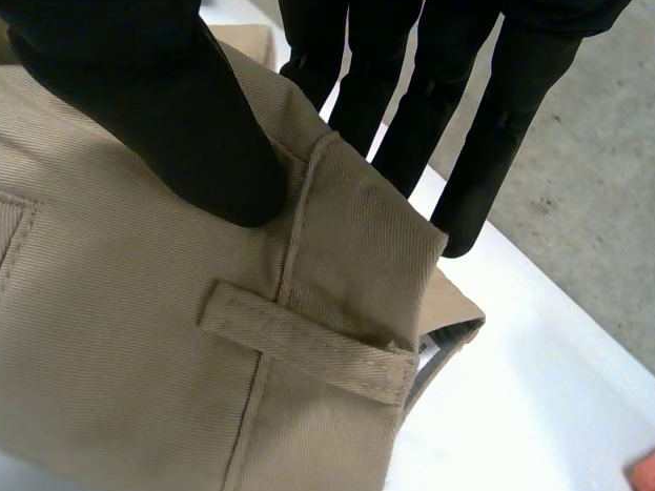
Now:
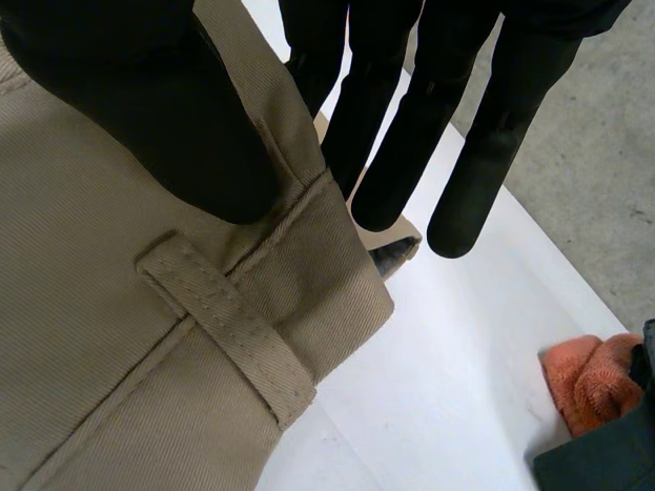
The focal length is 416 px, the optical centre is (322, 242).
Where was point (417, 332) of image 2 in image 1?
[491, 460]
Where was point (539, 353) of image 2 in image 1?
[625, 470]
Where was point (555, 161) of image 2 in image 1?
[591, 244]
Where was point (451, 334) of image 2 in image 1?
[526, 457]
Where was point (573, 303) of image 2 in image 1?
[641, 398]
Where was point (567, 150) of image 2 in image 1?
[602, 233]
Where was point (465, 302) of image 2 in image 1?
[531, 414]
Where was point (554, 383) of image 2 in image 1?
out of view
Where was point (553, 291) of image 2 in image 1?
[617, 387]
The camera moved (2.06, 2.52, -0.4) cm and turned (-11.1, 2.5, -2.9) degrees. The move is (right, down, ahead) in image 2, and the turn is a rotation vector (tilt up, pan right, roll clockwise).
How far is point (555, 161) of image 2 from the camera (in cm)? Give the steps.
In image 1: (591, 244)
Lens distortion: small
Corrected for the turn = (591, 244) rotated by (11.1, -2.5, 2.9) degrees = (571, 177)
Parallax in x = 571 - 555 = 16 px
Pixels from centre = 571 - 322 = 249 px
Depth = (focal length * move right - pixels from centre * move ahead) / parallax = (416 * 2.06 - 249 * (-0.4)) / 16 = (856.96 - (-99.6)) / 16 = 956.56 / 16 = 59.8 cm
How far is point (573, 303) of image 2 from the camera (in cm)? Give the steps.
In image 1: (641, 398)
Lens distortion: small
Corrected for the turn = (641, 398) rotated by (11.1, -2.5, 2.9) degrees = (592, 322)
Parallax in x = 592 - 573 = 19 px
Pixels from centre = 592 - 322 = 270 px
Depth = (focal length * move right - pixels from centre * move ahead) / parallax = (416 * 2.06 - 270 * (-0.4)) / 19 = (856.96 - (-108)) / 19 = 964.96 / 19 = 50.8 cm
